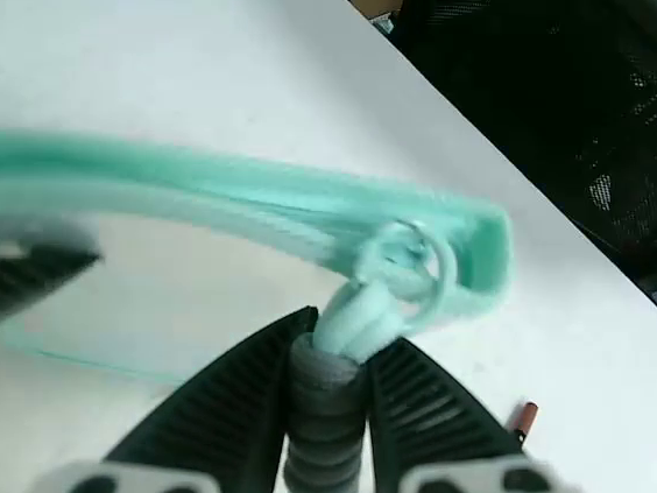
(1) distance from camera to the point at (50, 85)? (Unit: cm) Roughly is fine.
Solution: 34 centimeters
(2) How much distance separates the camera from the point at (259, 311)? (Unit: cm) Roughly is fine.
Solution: 32 centimeters
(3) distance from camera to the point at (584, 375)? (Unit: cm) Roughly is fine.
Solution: 39 centimeters
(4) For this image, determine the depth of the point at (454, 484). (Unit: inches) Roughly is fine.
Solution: 3 inches
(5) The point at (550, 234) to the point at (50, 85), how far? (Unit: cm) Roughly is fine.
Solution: 39 centimeters
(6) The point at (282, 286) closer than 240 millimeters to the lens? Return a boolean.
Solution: False
